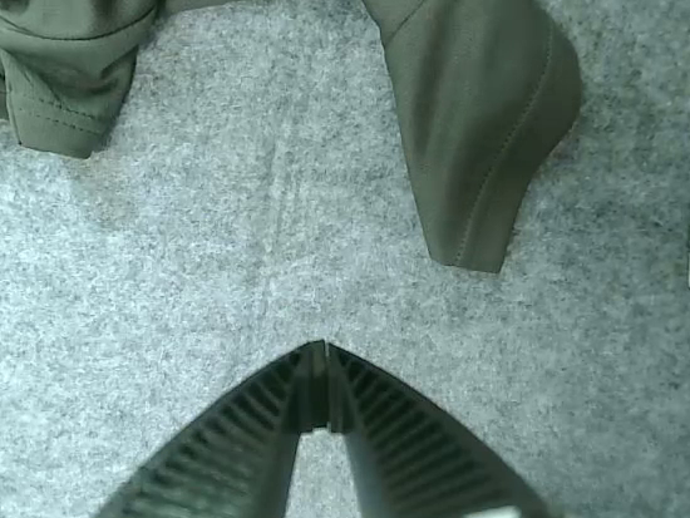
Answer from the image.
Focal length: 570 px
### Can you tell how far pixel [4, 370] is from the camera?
approximately 25.2 centimetres

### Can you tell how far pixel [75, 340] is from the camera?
approximately 24.7 centimetres

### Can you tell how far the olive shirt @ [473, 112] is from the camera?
approximately 20.1 centimetres

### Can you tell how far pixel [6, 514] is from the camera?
approximately 26.1 centimetres

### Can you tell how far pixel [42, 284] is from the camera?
approximately 24.5 centimetres

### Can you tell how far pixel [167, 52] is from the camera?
approximately 22.7 centimetres

